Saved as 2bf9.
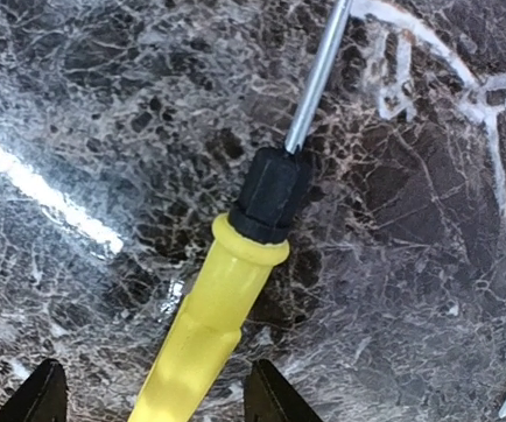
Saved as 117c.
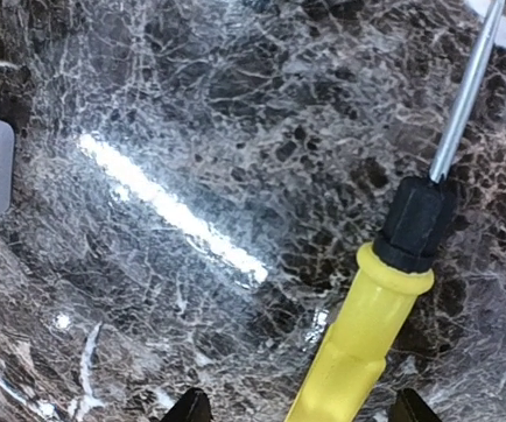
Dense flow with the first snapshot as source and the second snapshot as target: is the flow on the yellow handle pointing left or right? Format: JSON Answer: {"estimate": "right"}
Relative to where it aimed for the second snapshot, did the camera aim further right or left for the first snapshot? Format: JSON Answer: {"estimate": "right"}
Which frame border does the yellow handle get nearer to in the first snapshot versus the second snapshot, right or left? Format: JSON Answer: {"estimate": "left"}
